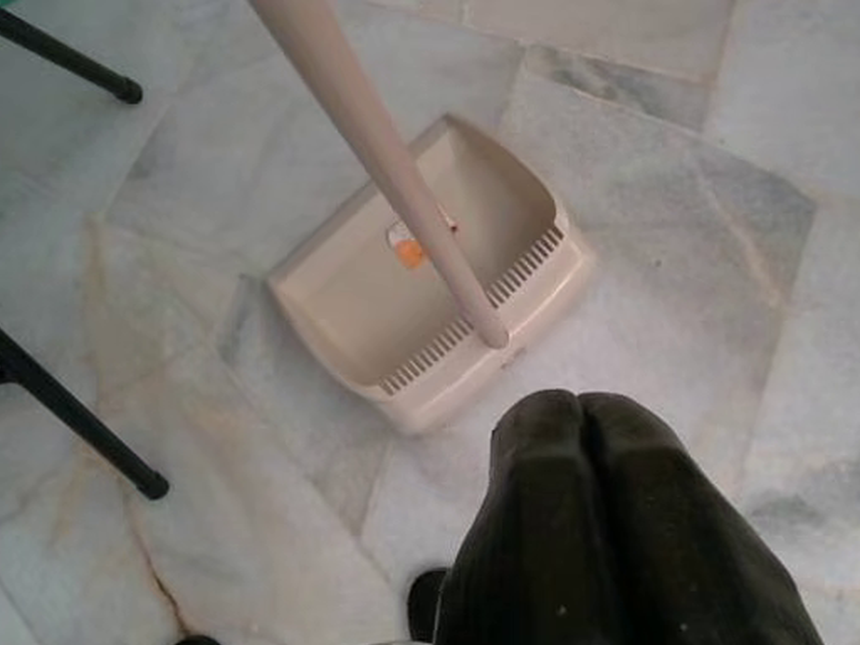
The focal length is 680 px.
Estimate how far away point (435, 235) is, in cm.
30.6
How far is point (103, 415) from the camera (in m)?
0.68
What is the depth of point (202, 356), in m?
0.68
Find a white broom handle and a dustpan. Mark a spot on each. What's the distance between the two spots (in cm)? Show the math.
White broom handle: at (306, 29), depth ≈ 17.5 cm
Dustpan: at (456, 259), depth ≈ 34.8 cm
Offset across the image ≈ 3.6 cm
Depth offset = 34.8 - 17.5 = 17.3 cm
Total distance = √(offset across the image² + depth offset²) = √(3.6² + 17.3²) = 17.7 cm
